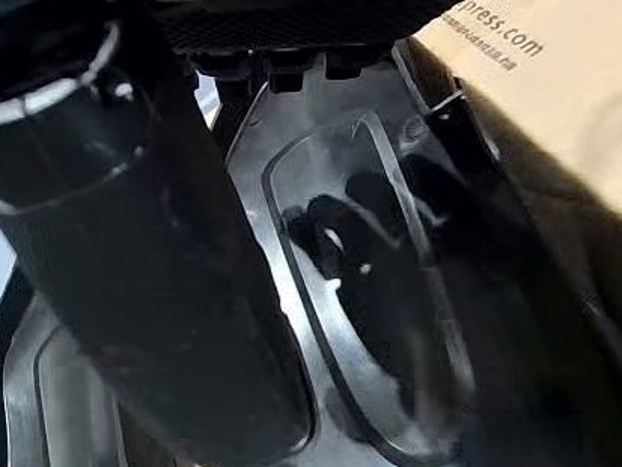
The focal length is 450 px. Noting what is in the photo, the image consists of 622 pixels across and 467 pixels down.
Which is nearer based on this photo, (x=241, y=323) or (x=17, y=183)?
(x=17, y=183)

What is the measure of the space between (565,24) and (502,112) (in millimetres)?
43

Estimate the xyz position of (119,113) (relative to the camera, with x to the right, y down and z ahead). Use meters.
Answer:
(-0.023, -0.015, 0.052)

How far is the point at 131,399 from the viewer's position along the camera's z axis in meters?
0.074

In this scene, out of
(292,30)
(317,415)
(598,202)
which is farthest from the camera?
(598,202)

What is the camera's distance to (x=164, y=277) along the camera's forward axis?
62 mm

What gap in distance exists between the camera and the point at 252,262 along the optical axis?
73 mm

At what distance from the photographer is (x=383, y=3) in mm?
64

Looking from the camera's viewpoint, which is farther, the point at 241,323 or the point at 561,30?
the point at 561,30

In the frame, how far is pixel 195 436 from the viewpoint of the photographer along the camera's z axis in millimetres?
83

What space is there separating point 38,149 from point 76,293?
0.068 feet

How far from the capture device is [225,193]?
2.69 inches

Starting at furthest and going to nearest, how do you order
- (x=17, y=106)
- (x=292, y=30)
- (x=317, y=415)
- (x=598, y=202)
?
(x=598, y=202)
(x=317, y=415)
(x=292, y=30)
(x=17, y=106)

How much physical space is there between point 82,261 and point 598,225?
5.41 inches

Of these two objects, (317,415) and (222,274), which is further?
(317,415)

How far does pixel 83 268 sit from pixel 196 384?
28 mm

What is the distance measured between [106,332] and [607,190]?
0.140 meters

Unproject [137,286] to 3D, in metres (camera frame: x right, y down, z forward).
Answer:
(-0.024, 0.007, 0.061)

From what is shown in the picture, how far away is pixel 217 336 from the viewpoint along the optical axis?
0.231ft

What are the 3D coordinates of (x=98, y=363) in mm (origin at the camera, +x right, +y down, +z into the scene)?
(-33, 20, 68)

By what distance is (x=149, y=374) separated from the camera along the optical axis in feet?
0.231

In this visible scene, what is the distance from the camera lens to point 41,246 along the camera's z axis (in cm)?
5.6

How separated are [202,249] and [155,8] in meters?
0.034
